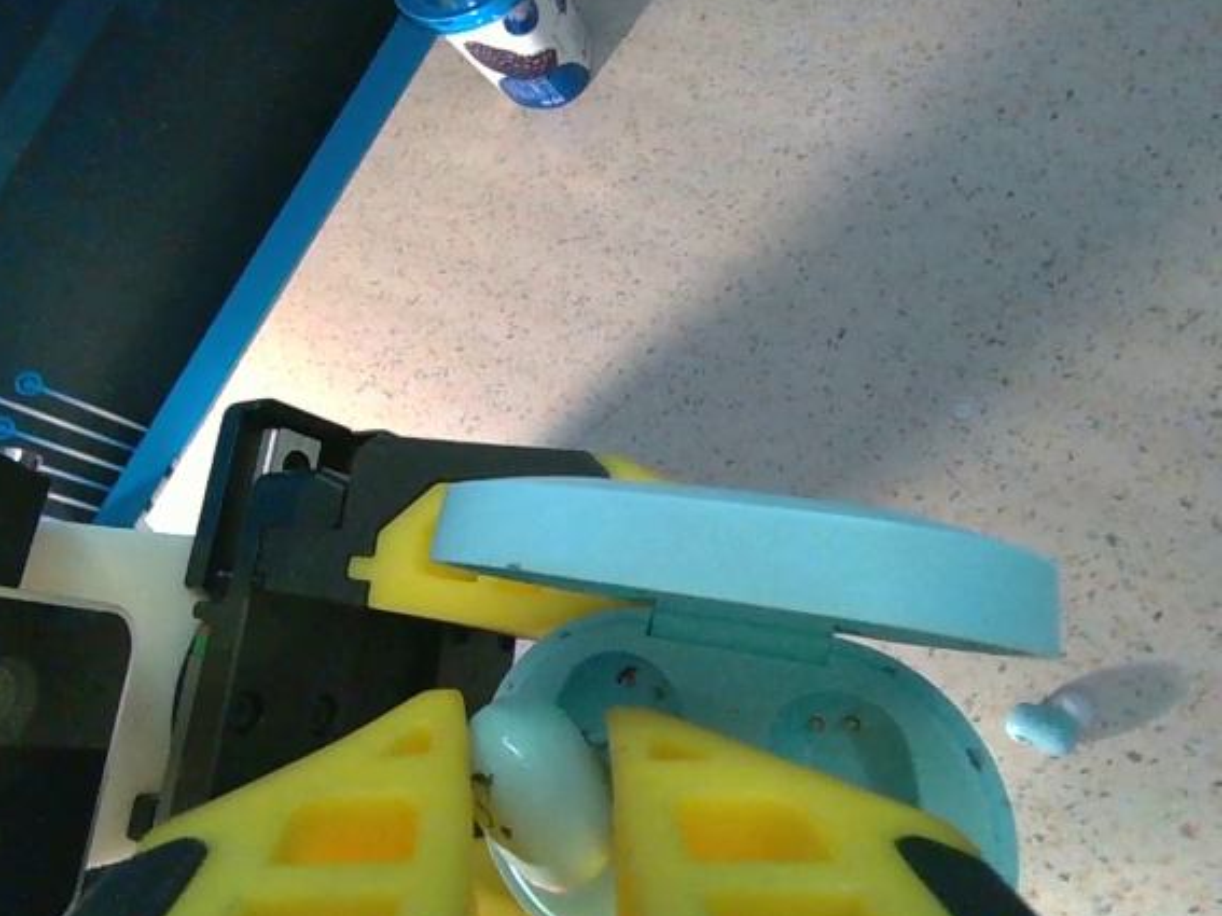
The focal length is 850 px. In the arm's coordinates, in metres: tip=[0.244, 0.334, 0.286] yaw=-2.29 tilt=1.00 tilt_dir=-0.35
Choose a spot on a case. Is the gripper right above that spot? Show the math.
Case: pixel (813, 742)
Spot straight below the gripper: (547, 750)
Error right in the image ~ 0.026 m
Error up in the image ~ 0.001 m
Image right, in the arm's axes = (cos(yaw), sin(yaw)) = (cos(-2.29), sin(-2.29)) = (-0.659, -0.752)
Image up, in the arm's axes = (-sin(yaw), cos(yaw)) = (0.752, -0.659)
Move = error right * image right + error up * image up = 0.026 * (-0.659, -0.752) + 0.001 * (0.752, -0.659) = (-0.016, -0.020) m
Target = tip + move = (0.244, 0.334) + (-0.016, -0.020) = (0.228, 0.314) m
Distance to move = sqrt((-0.016)**2 + (-0.020)**2) = 0.026 m
Lined up (within 0.02 m)? 0.026 >= 0.02, so no
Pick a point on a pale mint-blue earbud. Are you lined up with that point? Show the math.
Pale mint-blue earbud: pixel (565, 796)
Spot straight below the gripper: (547, 750)
Error right in the image ~ 0.007 m
Error up in the image ~ -0.005 m
Image right, in the arm's axes = (cos(yaw), sin(yaw)) = (cos(-2.29), sin(-2.29)) = (-0.659, -0.752)
Image up, in the arm's axes = (-sin(yaw), cos(yaw)) = (0.752, -0.659)
Move = error right * image right + error up * image up = 0.007 * (-0.659, -0.752) + (-0.005) * (0.752, -0.659) = (-0.008, -0.002) m
Target = tip + move = (0.244, 0.334) + (-0.008, -0.002) = (0.236, 0.332) m
Distance to move = sqrt((-0.008)**2 + (-0.002)**2) = 0.008 m
Lined up (within 0.02 m)? 0.008 < 0.02, so yes
